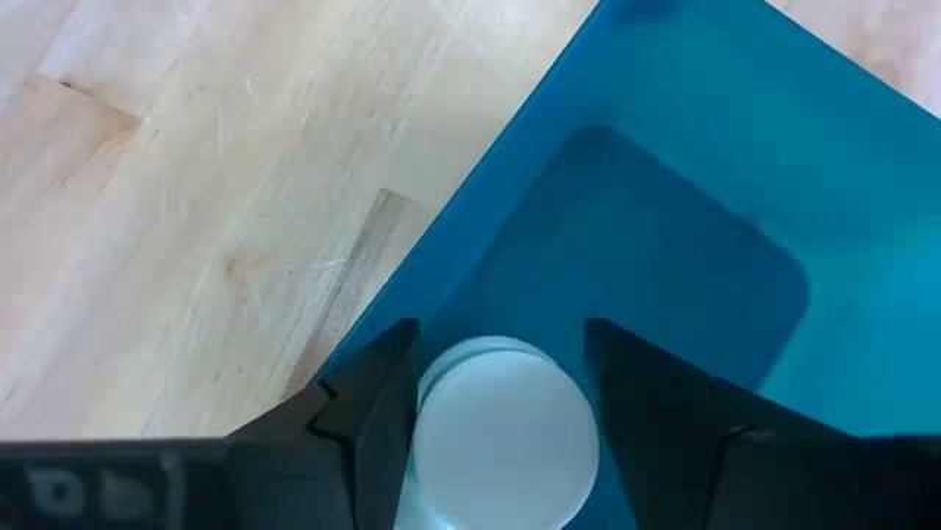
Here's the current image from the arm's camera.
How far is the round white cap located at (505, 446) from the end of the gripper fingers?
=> The fingertips are 1.3in from the round white cap located at (505, 446).
